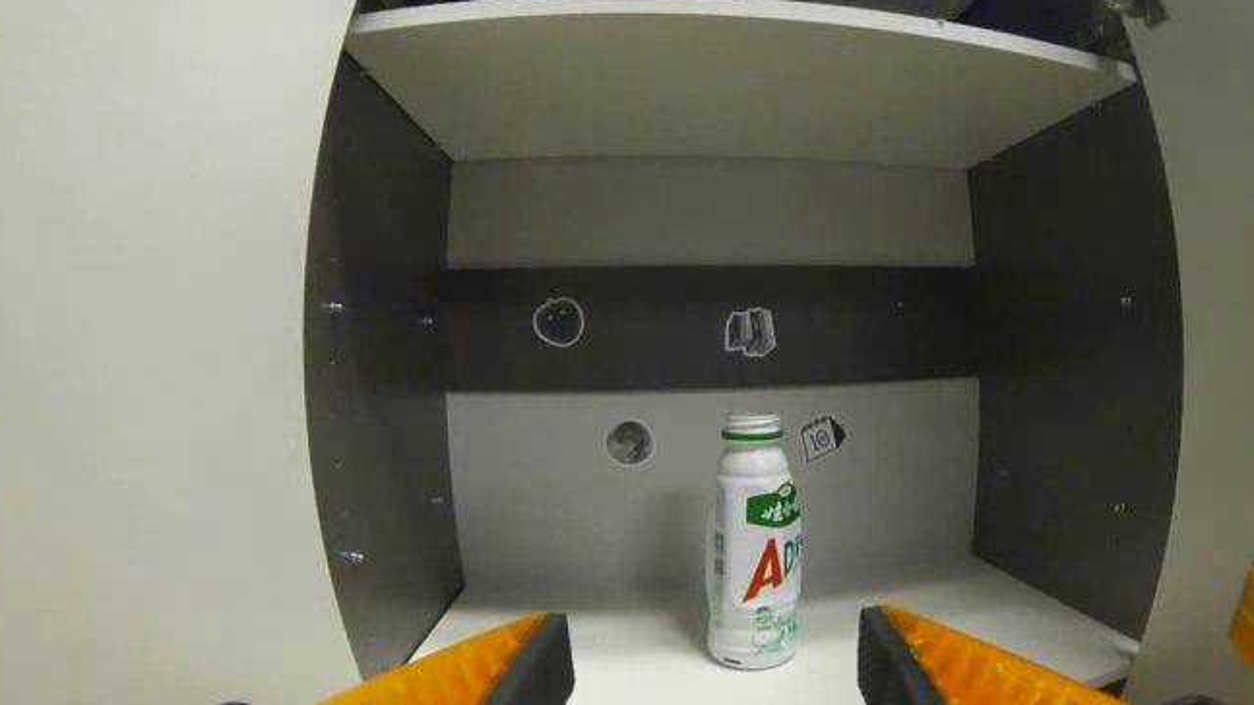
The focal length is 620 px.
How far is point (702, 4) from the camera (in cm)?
29.0
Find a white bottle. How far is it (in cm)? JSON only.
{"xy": [756, 552], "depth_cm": 37.7}
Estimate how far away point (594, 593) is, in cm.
52.0
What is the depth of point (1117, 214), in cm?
35.6
